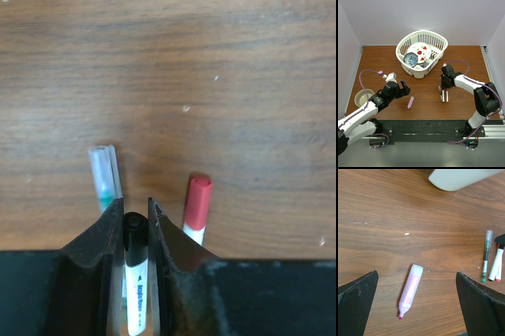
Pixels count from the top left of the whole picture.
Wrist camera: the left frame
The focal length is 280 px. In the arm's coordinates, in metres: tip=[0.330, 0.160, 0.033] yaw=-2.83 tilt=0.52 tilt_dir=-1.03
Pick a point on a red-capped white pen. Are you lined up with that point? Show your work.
Red-capped white pen: at (196, 204)
Spot straight below the gripper: (136, 205)
Offset right in the picture ≈ 0.033 m
Offset up in the picture ≈ -0.004 m
Picture right, in the arm's axes = (cos(yaw), sin(yaw)) = (cos(-2.83), sin(-2.83)) = (-0.952, -0.307)
Picture up, in the arm's axes = (-sin(yaw), cos(yaw)) = (0.307, -0.952)
Move = offset right · picture right + offset up · picture up = 0.033 · (-0.952, -0.307) + (-0.004) · (0.307, -0.952) = (-0.033, -0.006) m
New position = tip + move = (0.330, 0.160) + (-0.033, -0.006) = (0.297, 0.154) m
Length of the move = √((-0.033)² + (-0.006)²) = 0.034 m
Lined up (within 0.02 m)? 0.034 ≥ 0.02, so no
